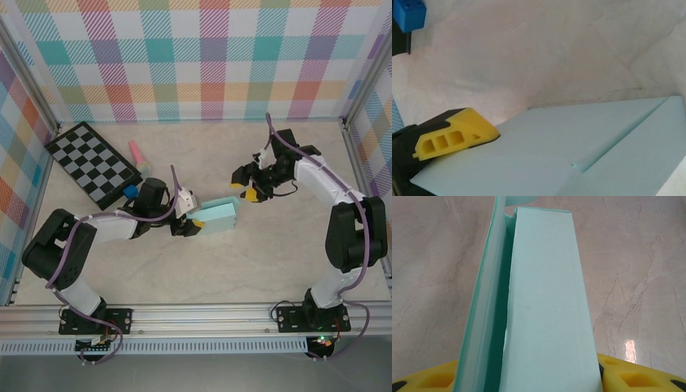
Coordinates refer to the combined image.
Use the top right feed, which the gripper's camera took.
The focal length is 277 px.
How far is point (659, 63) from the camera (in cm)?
17.8
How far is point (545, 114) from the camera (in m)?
0.244
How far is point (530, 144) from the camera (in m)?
0.176
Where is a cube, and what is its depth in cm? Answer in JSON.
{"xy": [408, 13], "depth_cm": 36.6}
